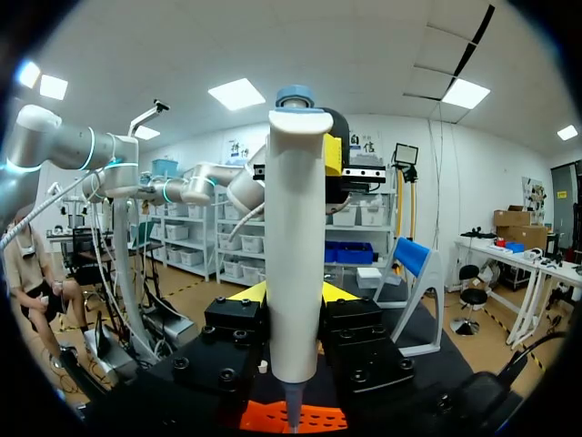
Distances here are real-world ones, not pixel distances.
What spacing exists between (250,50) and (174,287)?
3.065m

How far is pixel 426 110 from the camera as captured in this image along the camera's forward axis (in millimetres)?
2064

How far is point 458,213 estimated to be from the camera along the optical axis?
213.6cm

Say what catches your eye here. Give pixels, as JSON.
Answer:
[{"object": "white pipette", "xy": [293, 228]}]

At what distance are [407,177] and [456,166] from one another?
121.6 centimetres

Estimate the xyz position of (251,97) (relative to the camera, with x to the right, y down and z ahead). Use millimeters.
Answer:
(-586, -1541, 2206)

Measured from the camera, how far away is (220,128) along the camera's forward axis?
324.0 centimetres

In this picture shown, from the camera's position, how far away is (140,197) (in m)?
0.776

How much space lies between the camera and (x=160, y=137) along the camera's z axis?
3222mm

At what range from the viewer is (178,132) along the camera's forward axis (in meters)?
3.183

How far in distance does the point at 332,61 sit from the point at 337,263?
2.217 m

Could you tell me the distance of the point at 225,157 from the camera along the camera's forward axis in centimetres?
318.2

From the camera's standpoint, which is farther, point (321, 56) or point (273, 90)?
point (273, 90)

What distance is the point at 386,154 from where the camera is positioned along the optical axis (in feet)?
8.092

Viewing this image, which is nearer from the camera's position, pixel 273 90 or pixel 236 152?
pixel 273 90

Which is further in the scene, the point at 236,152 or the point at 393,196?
the point at 236,152

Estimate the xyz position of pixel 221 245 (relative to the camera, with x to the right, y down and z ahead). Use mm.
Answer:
(-1049, 465, 2575)

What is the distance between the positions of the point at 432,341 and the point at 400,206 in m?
1.718
